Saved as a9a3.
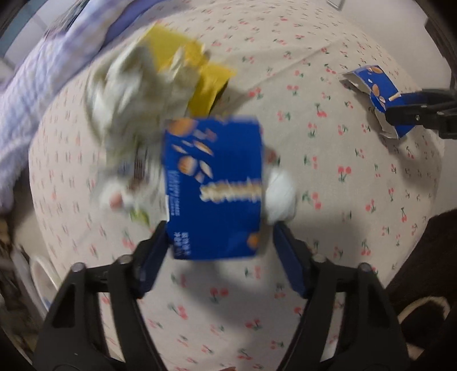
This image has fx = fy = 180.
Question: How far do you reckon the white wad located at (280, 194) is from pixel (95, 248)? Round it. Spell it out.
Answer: Seven inches.

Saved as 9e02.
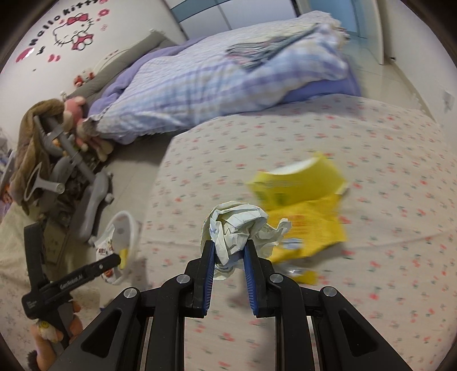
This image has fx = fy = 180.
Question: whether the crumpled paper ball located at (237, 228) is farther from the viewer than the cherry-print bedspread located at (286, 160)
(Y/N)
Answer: N.

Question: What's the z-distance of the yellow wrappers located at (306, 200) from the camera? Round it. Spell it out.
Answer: Eight inches.

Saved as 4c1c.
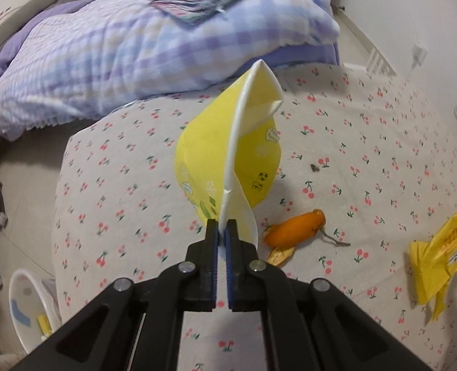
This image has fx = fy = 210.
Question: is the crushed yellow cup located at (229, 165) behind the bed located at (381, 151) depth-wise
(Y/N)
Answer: N.

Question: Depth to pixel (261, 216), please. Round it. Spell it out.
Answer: Eight inches.

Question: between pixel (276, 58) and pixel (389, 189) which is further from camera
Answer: Pixel (276, 58).

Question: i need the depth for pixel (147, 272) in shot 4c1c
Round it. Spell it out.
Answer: Seven inches.

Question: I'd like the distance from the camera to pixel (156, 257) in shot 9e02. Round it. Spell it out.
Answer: Eleven inches.

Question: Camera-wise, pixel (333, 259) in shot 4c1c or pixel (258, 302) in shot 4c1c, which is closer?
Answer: Pixel (258, 302) in shot 4c1c.

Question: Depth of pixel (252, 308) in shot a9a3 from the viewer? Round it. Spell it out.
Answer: Five inches.

